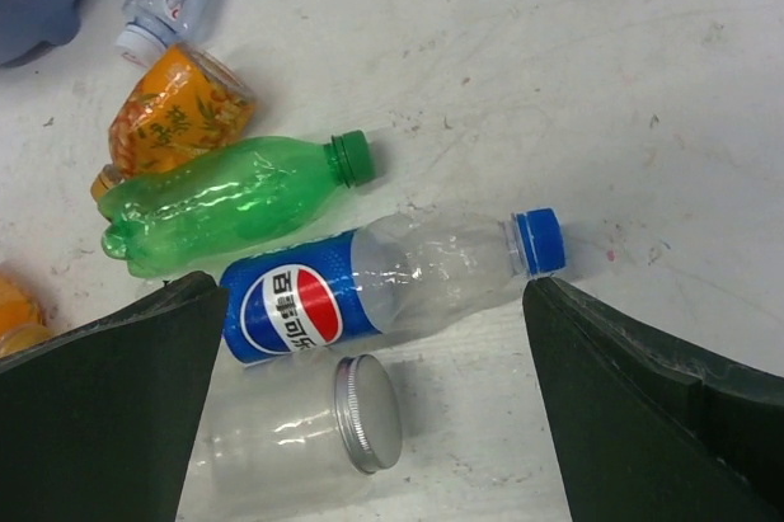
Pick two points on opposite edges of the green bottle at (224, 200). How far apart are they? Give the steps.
Actual size ~ 15.9 cm
Edges: (102, 242), (369, 152)
Apparent size = sqrt((369 - 102)**2 + (242 - 152)**2) = 282 px
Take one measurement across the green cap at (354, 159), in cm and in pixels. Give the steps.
Actual size ~ 2.9 cm
Edges: (346, 133), (362, 183)
Apparent size = sqrt((362 - 346)**2 + (183 - 133)**2) = 52 px
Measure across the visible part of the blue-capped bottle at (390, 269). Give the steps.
Actual size ~ 6.0 cm
Edges: (382, 219), (401, 332)
Apparent size = sqrt((401 - 382)**2 + (332 - 219)**2) = 115 px
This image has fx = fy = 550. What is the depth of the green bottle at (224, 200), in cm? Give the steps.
Depth = focal length * actual size / apparent size = 550 * 15.9 / 282 = 31.0 cm
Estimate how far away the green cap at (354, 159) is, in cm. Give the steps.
Depth = focal length * actual size / apparent size = 550 * 2.9 / 52 = 30.7 cm
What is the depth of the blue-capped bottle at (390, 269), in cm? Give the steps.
Depth = focal length * actual size / apparent size = 550 * 6.0 / 115 = 28.7 cm
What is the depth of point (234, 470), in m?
0.281
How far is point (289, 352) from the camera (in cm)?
28.0
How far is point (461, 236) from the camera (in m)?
0.262
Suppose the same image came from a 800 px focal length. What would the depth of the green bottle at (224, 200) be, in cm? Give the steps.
Depth = focal length * actual size / apparent size = 800 * 15.9 / 282 = 45.1 cm
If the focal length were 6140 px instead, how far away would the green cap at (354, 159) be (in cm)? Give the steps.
Depth = focal length * actual size / apparent size = 6140 * 2.9 / 52 = 342.4 cm
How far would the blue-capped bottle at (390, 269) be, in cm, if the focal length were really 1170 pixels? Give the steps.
Depth = focal length * actual size / apparent size = 1170 * 6.0 / 115 = 61.0 cm
